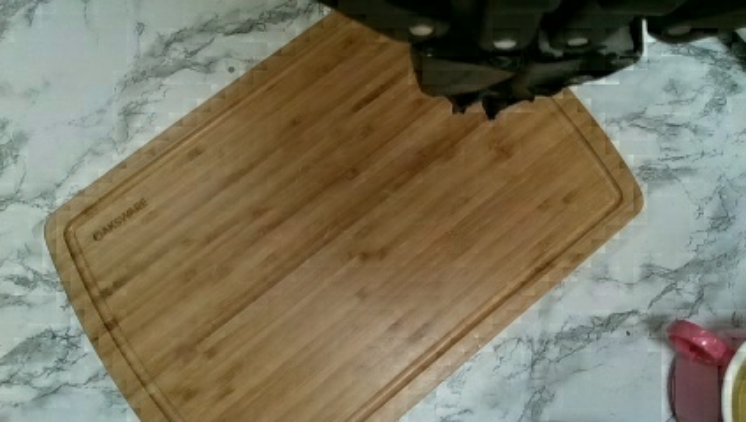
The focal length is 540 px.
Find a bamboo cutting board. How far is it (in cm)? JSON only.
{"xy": [352, 238], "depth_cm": 43.3}
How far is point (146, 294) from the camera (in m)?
0.428
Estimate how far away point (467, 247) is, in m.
0.430
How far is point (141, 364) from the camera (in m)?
0.417
